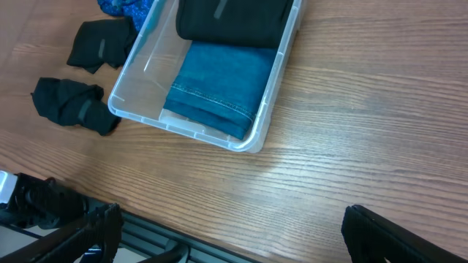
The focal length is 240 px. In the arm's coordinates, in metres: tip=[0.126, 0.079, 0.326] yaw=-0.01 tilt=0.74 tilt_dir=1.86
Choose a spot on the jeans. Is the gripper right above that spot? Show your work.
Jeans: at (215, 95)
Where the gripper would land: (285, 202)
Gap right in the image ≈ -0.113 m
Gap up in the image ≈ 0.190 m
Image right, in the arm's axes = (cos(yaw), sin(yaw)) = (cos(-0.01), sin(-0.01)) = (1.000, -0.010)
Image up, in the arm's axes = (-sin(yaw), cos(yaw)) = (0.010, 1.000)
Move = gap right * image right + gap up * image up = -0.113 * (1.000, -0.010) + 0.190 * (0.010, 1.000) = (-0.111, 0.191) m
Goal = tip + move = (0.126, 0.079) + (-0.111, 0.191) = (0.015, 0.270) m
Length of the move = sqrt((-0.111)^2 + 0.191^2) = 0.221 m
Lined up (within 0.02 m)? 0.221 >= 0.02, so no
